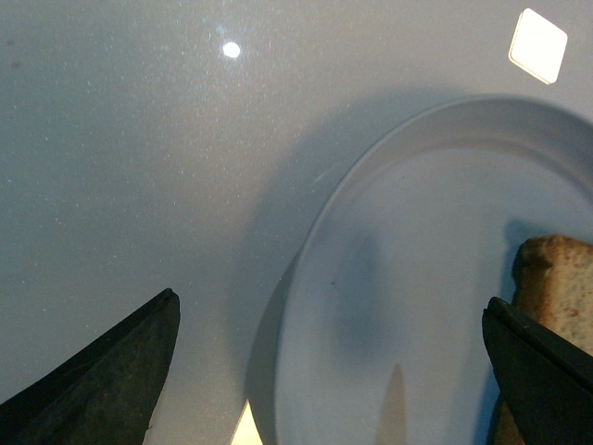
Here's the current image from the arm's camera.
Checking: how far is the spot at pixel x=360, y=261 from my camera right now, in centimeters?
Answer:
The camera is 14.5 cm from the spot at pixel x=360, y=261.
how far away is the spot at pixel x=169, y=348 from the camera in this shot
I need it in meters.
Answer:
Around 0.094 m.
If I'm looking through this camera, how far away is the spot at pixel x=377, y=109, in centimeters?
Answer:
Around 16.2 cm.
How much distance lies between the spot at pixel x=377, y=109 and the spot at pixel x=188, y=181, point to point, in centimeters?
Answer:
Roughly 8.6 cm.
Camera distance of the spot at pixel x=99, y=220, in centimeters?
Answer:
Depth: 13.1 cm.
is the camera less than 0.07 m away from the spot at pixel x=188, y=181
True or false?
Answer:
false
